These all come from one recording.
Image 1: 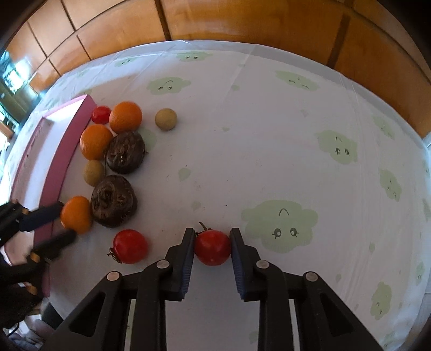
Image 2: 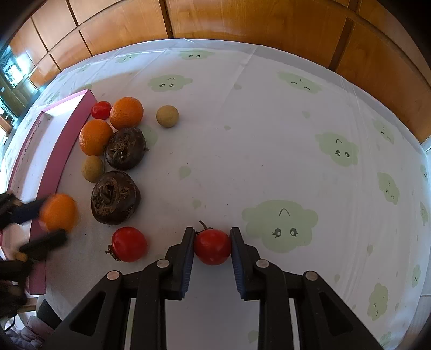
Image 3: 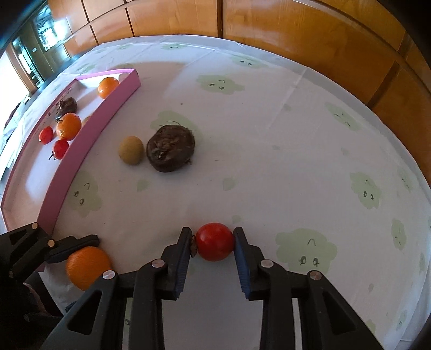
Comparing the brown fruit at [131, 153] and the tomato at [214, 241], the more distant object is the brown fruit.
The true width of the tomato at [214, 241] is 2.6 cm.
